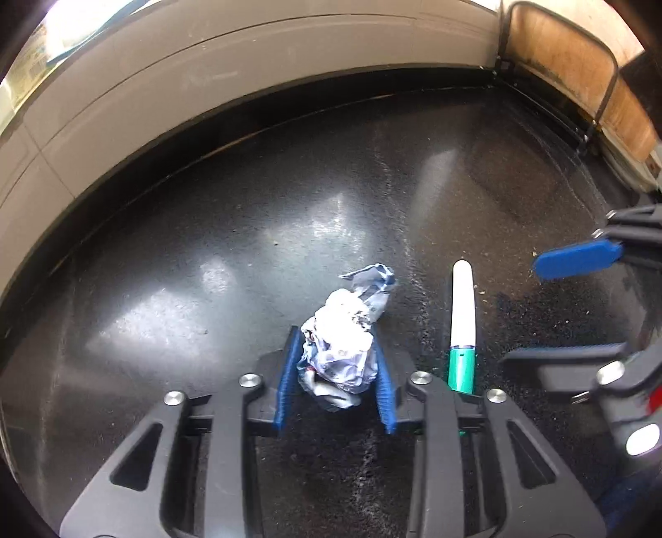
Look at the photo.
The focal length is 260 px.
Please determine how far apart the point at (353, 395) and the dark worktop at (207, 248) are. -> 13.1 centimeters
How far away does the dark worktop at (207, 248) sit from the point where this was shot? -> 15.8 centimeters
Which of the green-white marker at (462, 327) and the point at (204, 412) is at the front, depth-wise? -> the point at (204, 412)
